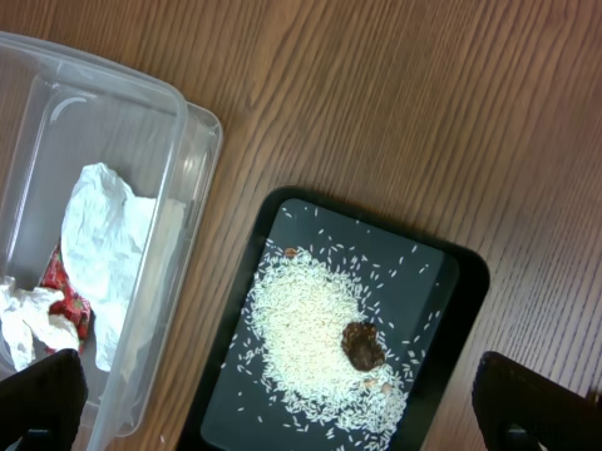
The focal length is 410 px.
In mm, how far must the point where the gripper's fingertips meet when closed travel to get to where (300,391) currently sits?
306

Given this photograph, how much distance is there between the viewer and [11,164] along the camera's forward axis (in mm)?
364

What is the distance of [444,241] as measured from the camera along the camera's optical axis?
0.360 meters

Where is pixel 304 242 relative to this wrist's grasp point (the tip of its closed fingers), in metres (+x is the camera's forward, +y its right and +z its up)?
(0.272, 0.008, 0.019)

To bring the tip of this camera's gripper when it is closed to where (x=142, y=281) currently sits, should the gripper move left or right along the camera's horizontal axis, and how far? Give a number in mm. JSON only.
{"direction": "left", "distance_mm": 111}

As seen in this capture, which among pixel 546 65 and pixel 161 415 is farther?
pixel 161 415

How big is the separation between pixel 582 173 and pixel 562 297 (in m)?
0.106

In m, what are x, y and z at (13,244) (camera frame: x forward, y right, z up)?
(0.382, -0.283, -0.019)

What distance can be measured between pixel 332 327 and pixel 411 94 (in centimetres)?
21.6

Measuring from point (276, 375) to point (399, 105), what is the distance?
0.266 m

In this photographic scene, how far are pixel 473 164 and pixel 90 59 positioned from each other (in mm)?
311

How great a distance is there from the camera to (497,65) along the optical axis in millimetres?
349

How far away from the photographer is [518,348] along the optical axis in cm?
36.4

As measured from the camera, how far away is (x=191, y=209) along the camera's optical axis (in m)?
0.359

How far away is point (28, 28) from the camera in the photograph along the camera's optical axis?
1.213 feet

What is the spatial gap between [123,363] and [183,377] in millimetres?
97

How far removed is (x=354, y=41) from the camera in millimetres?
354

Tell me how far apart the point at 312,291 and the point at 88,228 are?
20.2cm

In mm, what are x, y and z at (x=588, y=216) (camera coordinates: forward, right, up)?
(353, 241, 8)

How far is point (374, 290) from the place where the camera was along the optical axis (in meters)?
0.365

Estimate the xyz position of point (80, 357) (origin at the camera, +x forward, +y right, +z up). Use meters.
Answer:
(0.382, -0.214, -0.129)

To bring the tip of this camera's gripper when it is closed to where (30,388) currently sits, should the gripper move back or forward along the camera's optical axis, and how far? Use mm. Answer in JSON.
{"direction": "back", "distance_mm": 22}

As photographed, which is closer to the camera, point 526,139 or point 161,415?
point 526,139

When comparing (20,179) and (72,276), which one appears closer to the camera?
(72,276)

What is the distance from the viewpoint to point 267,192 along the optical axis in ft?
1.208
